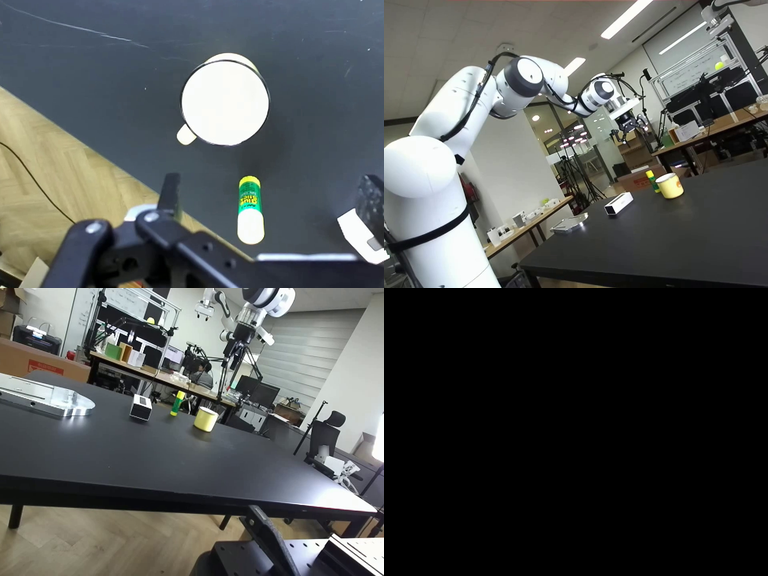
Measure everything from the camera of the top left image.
1. Does the camera see the glue at pixel (249, 201) from a shorter distance than the mug at pixel (226, 103)?
no
2. How far are the spot at (284, 215) and the glue at pixel (249, 201) from each other?
~11.1 cm
3. The spot at (80, 167) vs the spot at (49, 104): how much deeper into the scene is the first?
~90.4 cm
4. Which is closer to where the photo was taken from, the spot at (276, 24) or the spot at (331, 226)?
the spot at (276, 24)
5. Looking at this photo, what's the depth of the spot at (284, 215)?
~48.2 cm
